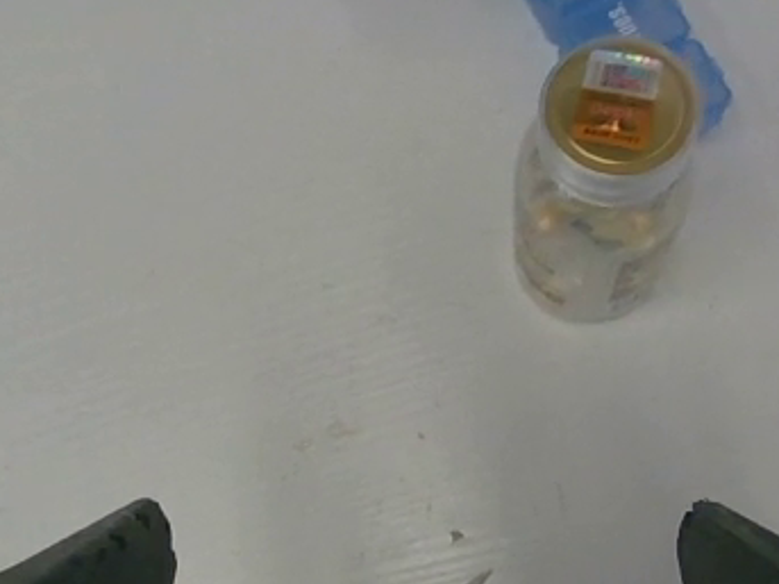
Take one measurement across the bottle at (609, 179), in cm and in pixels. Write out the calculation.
Actual span ~ 4.5 cm
Endpoints: (519, 166), (687, 192)
Apparent span = sqrt((687 - 519)**2 + (192 - 166)**2) = 170 px
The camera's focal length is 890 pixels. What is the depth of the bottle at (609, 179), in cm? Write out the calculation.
Depth = focal length * actual span / apparent span = 890 * 4.5 / 170 = 23.6 cm
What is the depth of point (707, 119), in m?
0.295
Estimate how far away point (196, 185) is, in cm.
32.3
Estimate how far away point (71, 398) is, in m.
0.310
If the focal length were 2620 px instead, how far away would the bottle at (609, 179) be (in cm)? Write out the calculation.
Depth = focal length * actual span / apparent span = 2620 * 4.5 / 170 = 69.4 cm
